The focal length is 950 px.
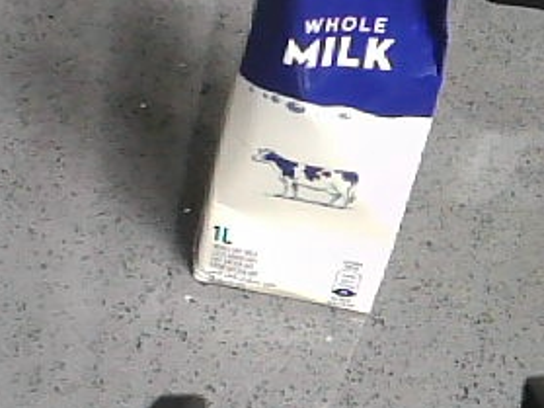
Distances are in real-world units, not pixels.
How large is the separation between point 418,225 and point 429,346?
0.070m

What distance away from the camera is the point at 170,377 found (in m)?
0.355

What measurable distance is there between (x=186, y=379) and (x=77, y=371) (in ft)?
0.124

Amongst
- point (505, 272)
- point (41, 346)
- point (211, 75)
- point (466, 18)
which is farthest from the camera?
point (466, 18)

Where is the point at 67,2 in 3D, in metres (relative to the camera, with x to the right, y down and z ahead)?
(-0.104, -0.103, 0.510)

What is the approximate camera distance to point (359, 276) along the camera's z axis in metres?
0.376

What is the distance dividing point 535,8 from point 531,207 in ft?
0.636

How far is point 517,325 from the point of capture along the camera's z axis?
40.2cm

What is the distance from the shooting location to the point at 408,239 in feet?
1.406

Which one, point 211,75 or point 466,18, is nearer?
point 211,75

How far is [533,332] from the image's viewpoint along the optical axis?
400 millimetres

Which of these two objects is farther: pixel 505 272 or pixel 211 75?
pixel 211 75

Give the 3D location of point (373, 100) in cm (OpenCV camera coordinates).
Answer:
(3.3, -3.4, 31.3)

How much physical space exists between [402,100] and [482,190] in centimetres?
16.2

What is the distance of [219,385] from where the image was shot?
14.01 inches

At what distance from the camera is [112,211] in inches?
16.12

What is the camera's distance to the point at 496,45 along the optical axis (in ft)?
1.834

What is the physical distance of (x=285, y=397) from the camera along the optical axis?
356mm

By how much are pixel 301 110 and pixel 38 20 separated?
8.99 inches

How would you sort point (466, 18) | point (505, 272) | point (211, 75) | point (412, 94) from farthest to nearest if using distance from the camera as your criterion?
1. point (466, 18)
2. point (211, 75)
3. point (505, 272)
4. point (412, 94)

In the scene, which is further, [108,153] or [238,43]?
[238,43]

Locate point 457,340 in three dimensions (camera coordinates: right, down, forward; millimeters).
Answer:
(76, 57, 390)

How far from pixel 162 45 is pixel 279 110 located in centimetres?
19.8
